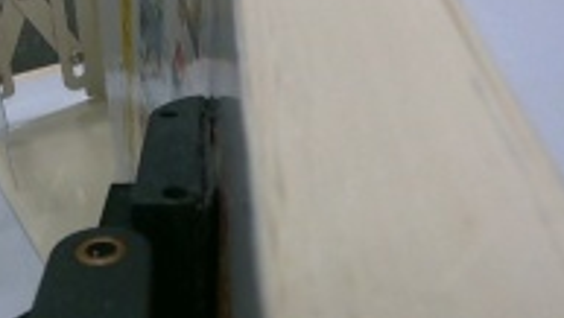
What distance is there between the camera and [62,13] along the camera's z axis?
1.153 ft

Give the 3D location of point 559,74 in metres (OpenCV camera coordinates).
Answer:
(0.205, -0.064, 0.492)

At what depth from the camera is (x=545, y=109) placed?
1.518ft

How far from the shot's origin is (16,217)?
341 mm

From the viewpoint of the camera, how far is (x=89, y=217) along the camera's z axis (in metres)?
0.347

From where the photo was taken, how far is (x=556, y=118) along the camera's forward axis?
458 mm

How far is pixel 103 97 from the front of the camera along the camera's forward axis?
409 millimetres

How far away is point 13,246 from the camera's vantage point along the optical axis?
32.9 cm

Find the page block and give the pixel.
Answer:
(413, 191)

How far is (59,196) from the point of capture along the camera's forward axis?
0.353m
